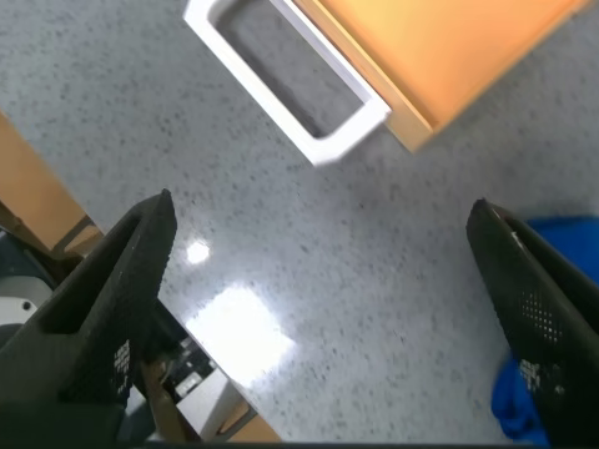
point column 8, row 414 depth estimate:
61 mm
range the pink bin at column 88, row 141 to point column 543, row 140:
no pink bin visible
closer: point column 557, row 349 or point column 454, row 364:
point column 557, row 349
